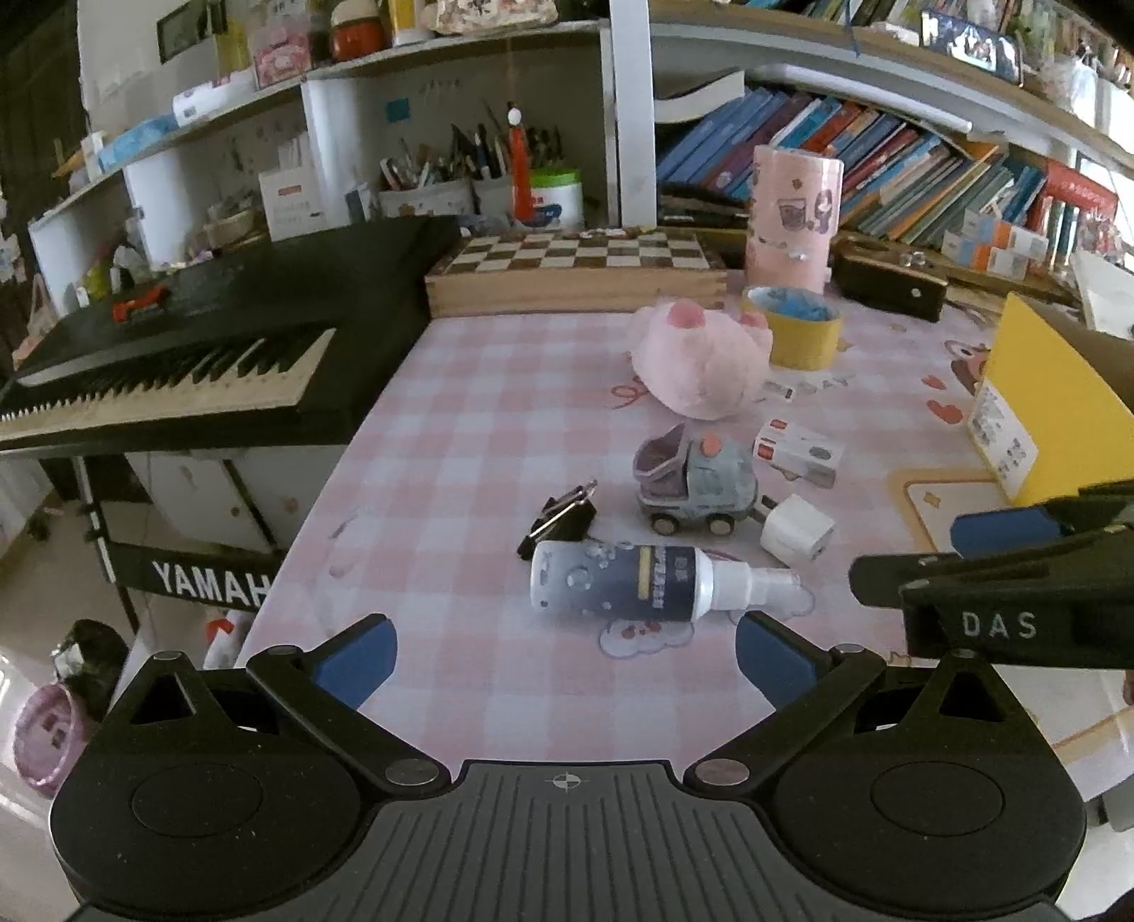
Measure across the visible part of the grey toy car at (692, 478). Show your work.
Physical size ≈ 6.0 cm
Opposite edges: (635, 478), (756, 480)
Size in the image = √((756 - 635)² + (480 - 478)²) = 121 px
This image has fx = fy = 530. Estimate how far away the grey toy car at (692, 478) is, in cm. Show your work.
Depth = focal length × physical size / size in the image = 530 × 6.0 / 121 = 26.3 cm
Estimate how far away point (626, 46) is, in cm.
40.6
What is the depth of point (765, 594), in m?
0.22
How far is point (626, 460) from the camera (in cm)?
31.9
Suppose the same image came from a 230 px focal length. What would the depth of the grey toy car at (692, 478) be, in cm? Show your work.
Depth = focal length × physical size / size in the image = 230 × 6.0 / 121 = 11.4 cm
